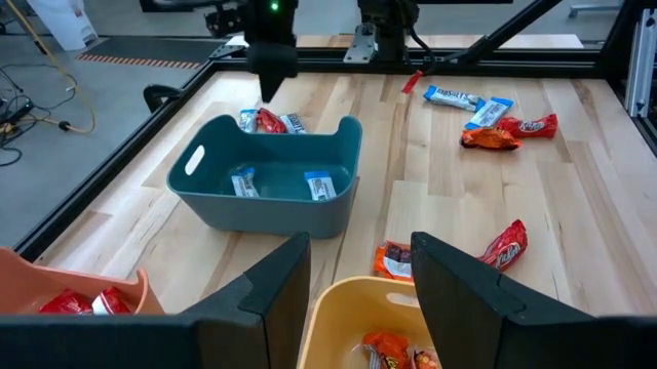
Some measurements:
**what correction lines the end effector up with the orange basket located at x=33, y=283? horizontal and vertical
(Unit: m)**
Needs 0.311 m to the left and 0.149 m down to point at the orange basket located at x=33, y=283.

**Under 0.9 m from my fingertips to the teal basket located at x=224, y=150? True or false?**
True

**Along the line the hand is pointing, how far ahead of the fingertips does the orange basket located at x=33, y=283 lie? (Unit: m)**
About 0.181 m.

**Say how far the tool tip is from the red candy located at x=524, y=128. (Unit: m)**
Close to 0.438 m.

